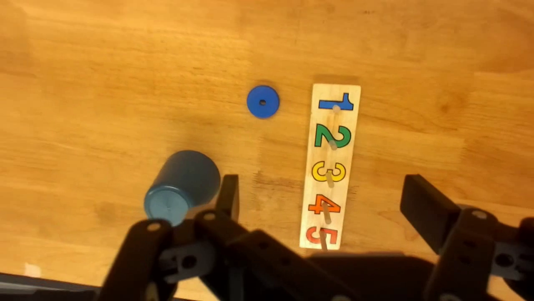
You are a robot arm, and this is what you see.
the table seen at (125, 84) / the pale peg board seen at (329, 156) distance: 10.4 in
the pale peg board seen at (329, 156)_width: 2.2 in
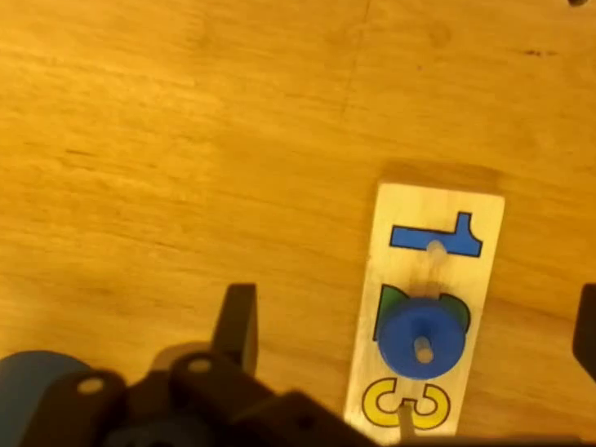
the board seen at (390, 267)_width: 2.1 in
